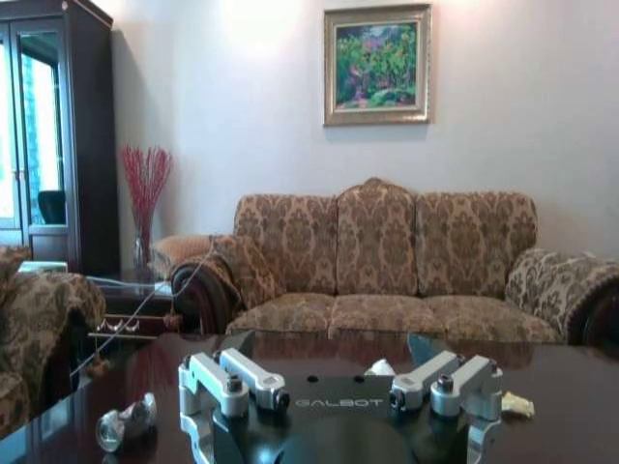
In this image, the depth of point (x=245, y=154) is roughly 2.5 m.
Subtracting the depth of point (x=75, y=319) from that of point (x=99, y=21) gives 1.2 m.
From the lens, point (x=559, y=331) is about 1.4 m away.
From the viewpoint of this photo, point (x=94, y=255) is 2.4 m away.
Point (x=349, y=272) has a depth from the camera of 2.1 m.
In this image, the depth of point (x=548, y=289) is roughly 1.6 m.
